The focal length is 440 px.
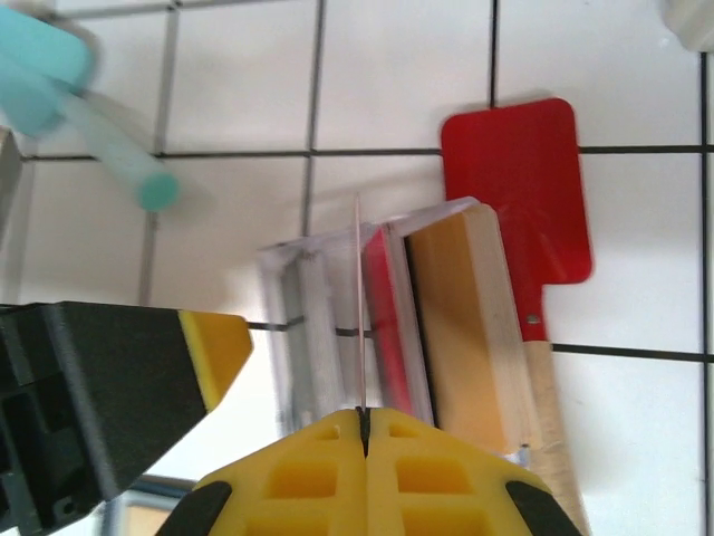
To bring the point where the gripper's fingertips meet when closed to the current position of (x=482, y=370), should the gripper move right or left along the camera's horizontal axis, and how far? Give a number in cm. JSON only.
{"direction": "right", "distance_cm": 4.3}

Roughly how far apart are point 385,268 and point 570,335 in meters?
0.107

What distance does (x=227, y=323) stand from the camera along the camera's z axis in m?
0.164

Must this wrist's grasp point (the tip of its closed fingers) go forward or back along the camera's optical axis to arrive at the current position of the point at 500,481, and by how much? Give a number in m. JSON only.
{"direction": "back", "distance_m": 0.031}

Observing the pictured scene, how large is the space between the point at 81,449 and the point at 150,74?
0.243 meters

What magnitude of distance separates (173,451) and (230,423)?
0.130 feet

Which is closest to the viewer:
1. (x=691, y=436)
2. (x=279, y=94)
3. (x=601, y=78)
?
(x=691, y=436)

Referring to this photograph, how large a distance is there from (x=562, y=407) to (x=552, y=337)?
0.034 metres

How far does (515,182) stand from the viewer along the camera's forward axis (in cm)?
21.7

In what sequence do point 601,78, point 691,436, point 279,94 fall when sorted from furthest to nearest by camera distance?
point 279,94 → point 601,78 → point 691,436

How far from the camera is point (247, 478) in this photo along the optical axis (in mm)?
65

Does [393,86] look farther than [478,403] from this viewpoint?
Yes

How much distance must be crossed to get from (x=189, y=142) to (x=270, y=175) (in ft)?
0.196

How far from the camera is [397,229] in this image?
0.598 feet

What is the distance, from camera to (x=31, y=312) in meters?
0.123

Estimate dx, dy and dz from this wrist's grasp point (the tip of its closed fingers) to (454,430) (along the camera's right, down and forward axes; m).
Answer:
(0.036, 0.026, 0.076)

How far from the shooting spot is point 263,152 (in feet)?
0.851

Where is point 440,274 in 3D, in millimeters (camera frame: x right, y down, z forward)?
(33, 1, 172)

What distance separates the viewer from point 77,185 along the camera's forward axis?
0.933 feet

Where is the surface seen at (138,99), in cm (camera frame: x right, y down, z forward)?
(-14.0, -11.1, 28.1)

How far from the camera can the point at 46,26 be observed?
0.936 ft

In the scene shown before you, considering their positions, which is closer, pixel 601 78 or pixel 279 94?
pixel 601 78

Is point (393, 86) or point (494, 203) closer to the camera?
point (494, 203)

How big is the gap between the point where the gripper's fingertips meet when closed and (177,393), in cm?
7.5

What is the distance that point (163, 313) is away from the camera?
0.460 feet

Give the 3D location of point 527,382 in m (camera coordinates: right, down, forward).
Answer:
(0.056, 0.036, 0.145)

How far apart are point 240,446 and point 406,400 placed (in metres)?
0.122
